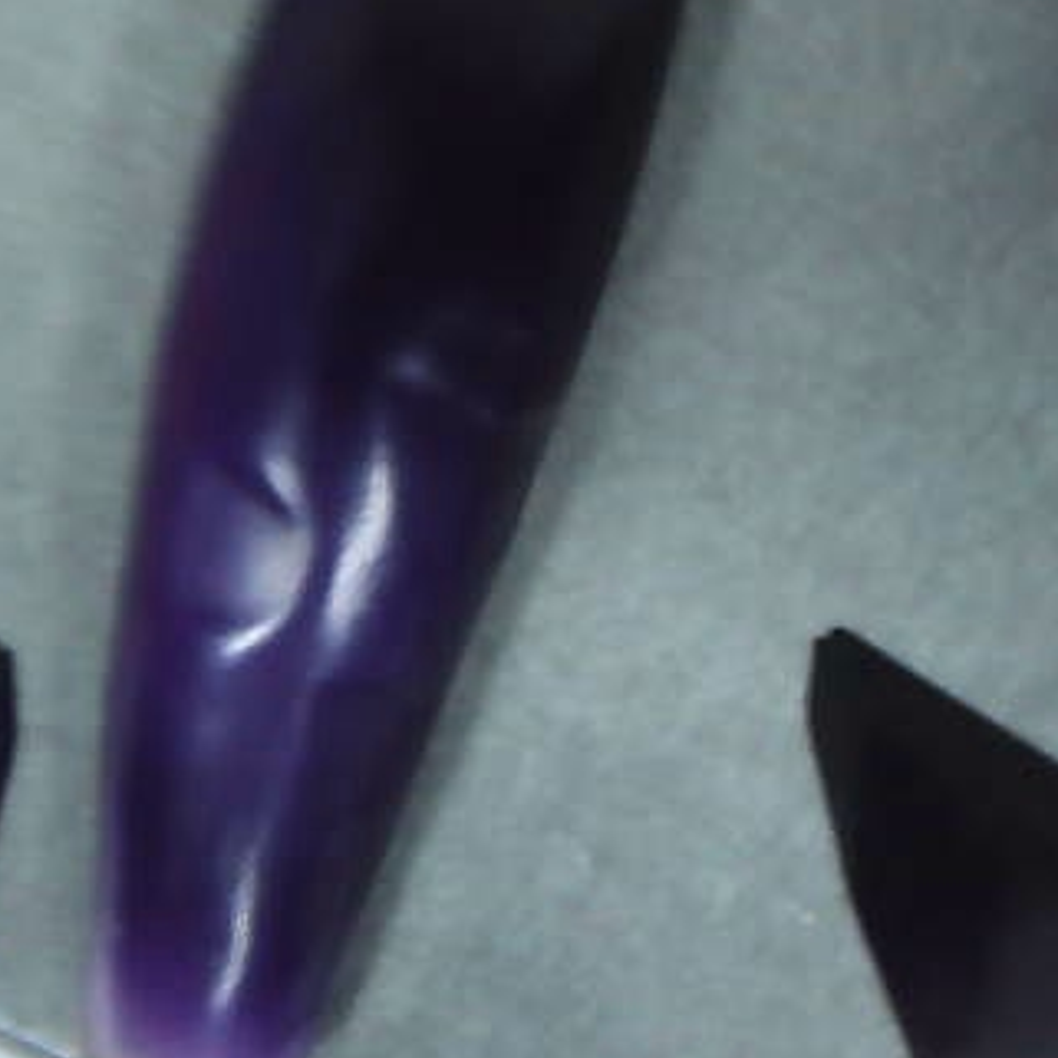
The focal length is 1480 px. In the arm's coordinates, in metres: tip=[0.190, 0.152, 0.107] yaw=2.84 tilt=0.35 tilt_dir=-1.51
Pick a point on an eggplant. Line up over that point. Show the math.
Eggplant: pixel (426, 163)
Going straight down, the gripper lands at: (470, 559)
Error right in the picture ≈ -0.005 m
Error up in the picture ≈ 0.046 m
Picture right, in the arm's axes = (cos(yaw), sin(yaw)) = (cos(2.84), sin(2.84)) = (-0.955, 0.297)
Picture up, in the arm's axes = (-sin(yaw), cos(yaw)) = (-0.297, -0.955)
Move = error right × picture right + error up × picture up = -0.005 × (-0.955, 0.297) + 0.046 × (-0.297, -0.955) = (-0.009, -0.045) m
New position = tip + move = (0.190, 0.152) + (-0.009, -0.045) = (0.181, 0.107) m
Length of the move = √((-0.009)² + (-0.045)²) = 0.046 m
Lined up to begin with (within 0.02 m)? 0.046 ≥ 0.02, so no
